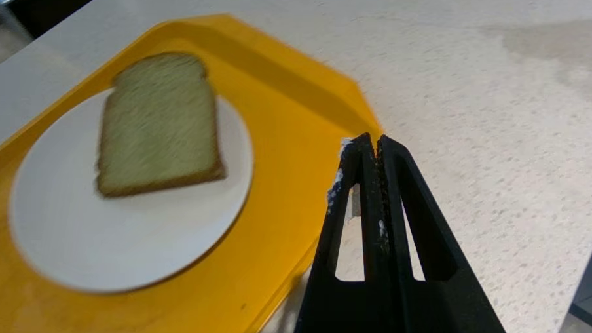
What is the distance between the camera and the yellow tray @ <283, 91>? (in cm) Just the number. 43.4
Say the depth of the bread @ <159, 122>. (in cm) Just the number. 39.5
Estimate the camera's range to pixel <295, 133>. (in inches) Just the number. 16.2
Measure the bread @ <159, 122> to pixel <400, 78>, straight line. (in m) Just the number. 0.242
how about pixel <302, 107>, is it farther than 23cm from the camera Yes.
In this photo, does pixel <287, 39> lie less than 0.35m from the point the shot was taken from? No.
